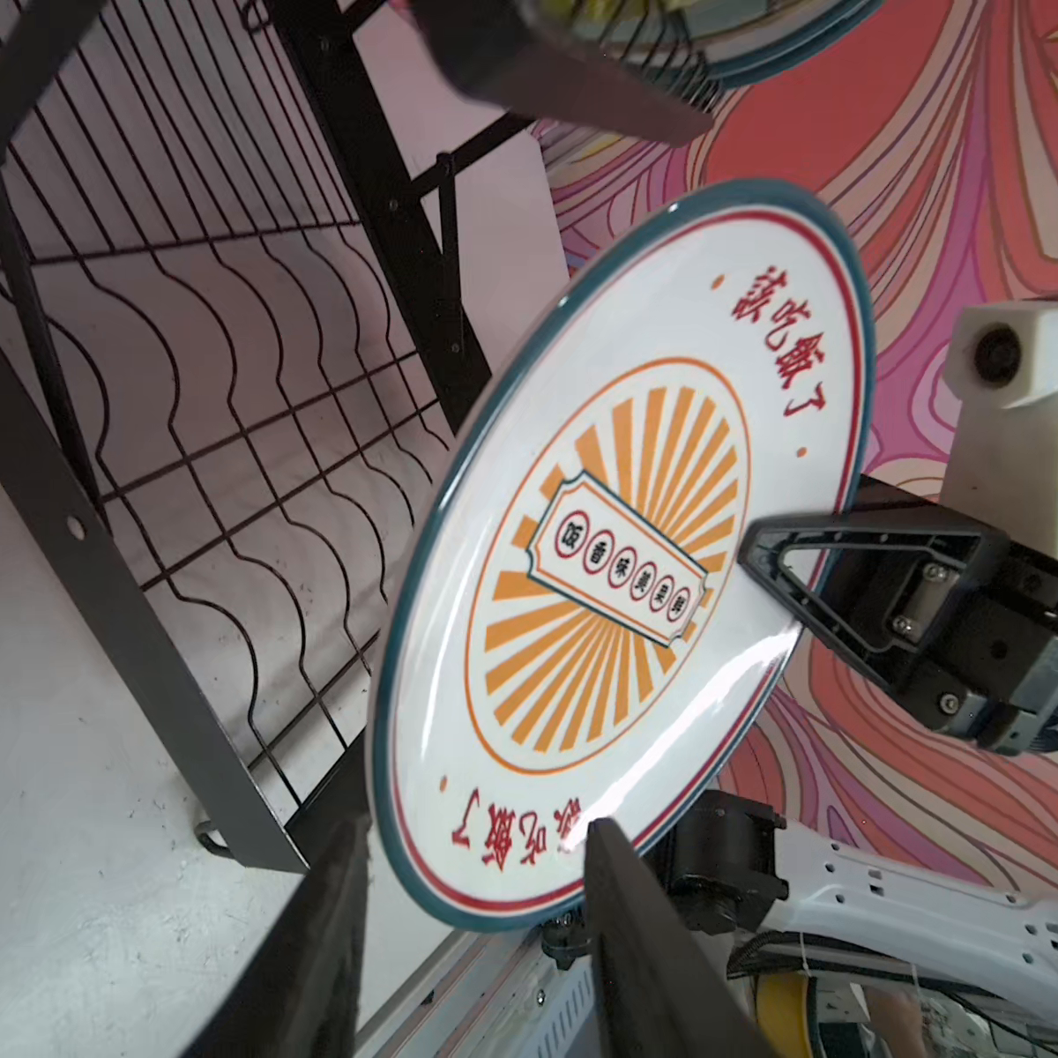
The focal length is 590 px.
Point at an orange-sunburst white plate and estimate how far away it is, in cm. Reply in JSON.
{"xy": [587, 648], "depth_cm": 17.5}
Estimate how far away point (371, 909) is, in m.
0.330
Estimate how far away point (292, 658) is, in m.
0.317
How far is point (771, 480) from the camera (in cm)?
20.5
